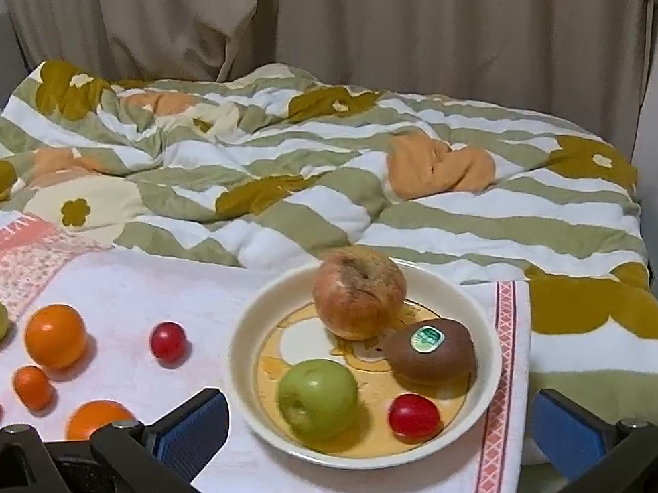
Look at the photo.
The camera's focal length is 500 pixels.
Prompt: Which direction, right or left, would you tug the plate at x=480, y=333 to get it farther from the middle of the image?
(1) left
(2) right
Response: (2) right

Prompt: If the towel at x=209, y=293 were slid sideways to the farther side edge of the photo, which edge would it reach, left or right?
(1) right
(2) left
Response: (1) right

